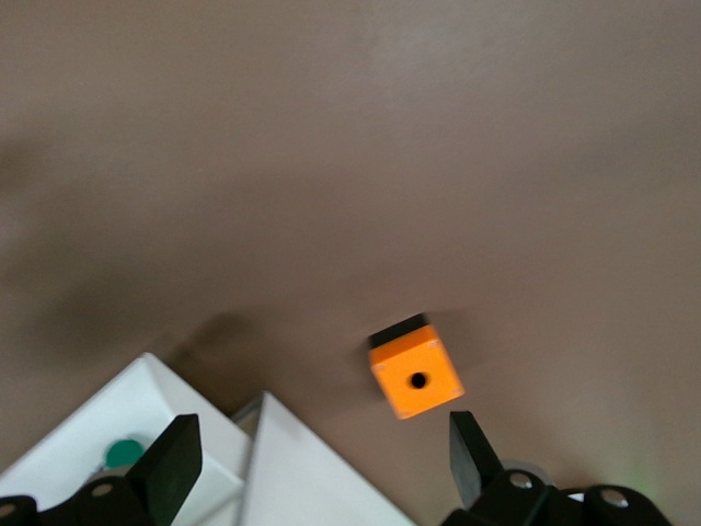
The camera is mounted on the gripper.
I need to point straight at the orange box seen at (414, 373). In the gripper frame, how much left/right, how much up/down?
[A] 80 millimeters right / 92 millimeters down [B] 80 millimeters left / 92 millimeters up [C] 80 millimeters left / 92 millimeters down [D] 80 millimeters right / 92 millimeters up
[A]
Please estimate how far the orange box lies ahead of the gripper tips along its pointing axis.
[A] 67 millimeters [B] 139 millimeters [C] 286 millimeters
[C]
